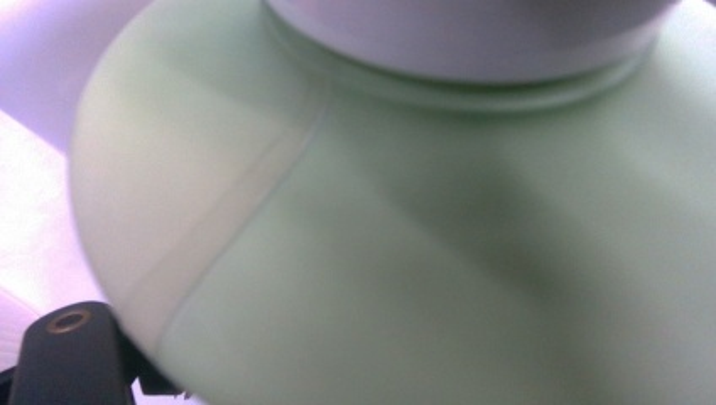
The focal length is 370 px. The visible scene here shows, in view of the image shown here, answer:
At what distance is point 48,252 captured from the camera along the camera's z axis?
9.52 inches

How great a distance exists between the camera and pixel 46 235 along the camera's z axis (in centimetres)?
24.8

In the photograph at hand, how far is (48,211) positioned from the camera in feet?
0.843

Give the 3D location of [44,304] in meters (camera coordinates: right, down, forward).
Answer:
(-0.193, 0.063, 0.225)

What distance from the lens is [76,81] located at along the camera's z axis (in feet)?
1.048

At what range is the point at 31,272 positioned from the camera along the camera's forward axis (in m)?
0.235

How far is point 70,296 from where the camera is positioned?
228 millimetres

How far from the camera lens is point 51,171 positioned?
0.900 feet

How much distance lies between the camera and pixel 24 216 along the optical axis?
25.4 centimetres

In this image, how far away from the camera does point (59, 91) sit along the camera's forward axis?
12.37 inches

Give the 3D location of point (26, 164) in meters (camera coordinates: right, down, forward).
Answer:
(-0.251, -0.028, 0.276)

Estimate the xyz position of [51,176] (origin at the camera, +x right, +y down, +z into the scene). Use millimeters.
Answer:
(-229, -19, 272)
